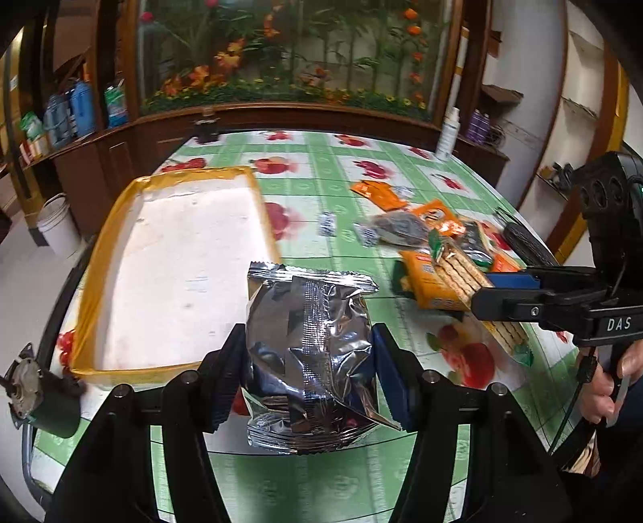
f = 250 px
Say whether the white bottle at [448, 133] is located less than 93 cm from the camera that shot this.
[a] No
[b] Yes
[b] Yes
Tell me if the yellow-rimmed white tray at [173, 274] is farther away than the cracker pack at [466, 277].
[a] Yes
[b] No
[a] Yes
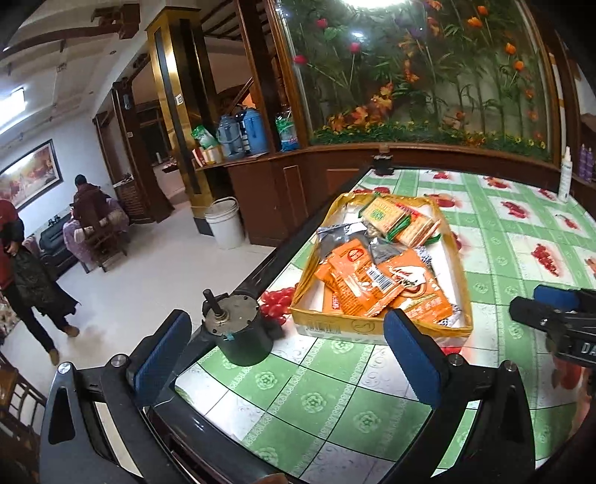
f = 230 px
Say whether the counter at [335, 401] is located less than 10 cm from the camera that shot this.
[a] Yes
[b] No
[b] No
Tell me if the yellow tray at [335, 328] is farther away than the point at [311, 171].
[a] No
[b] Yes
[a] No
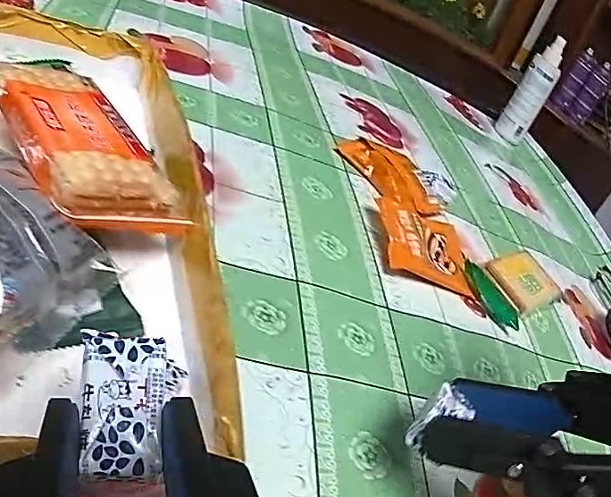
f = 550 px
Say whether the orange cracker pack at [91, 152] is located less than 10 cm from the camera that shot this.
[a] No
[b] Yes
[a] No
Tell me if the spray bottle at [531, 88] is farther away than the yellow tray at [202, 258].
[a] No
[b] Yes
[b] Yes
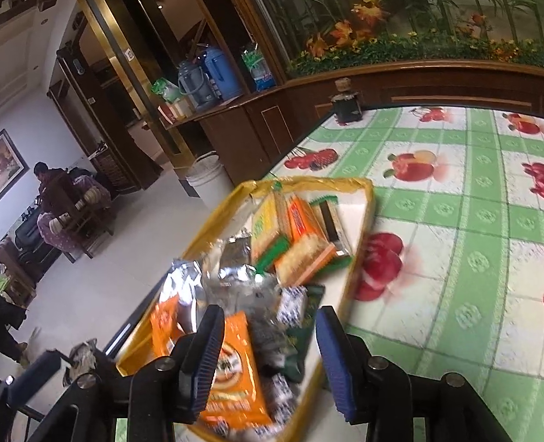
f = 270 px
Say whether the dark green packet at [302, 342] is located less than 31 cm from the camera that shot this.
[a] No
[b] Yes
[b] Yes
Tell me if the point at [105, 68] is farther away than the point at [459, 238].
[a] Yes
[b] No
[a] Yes
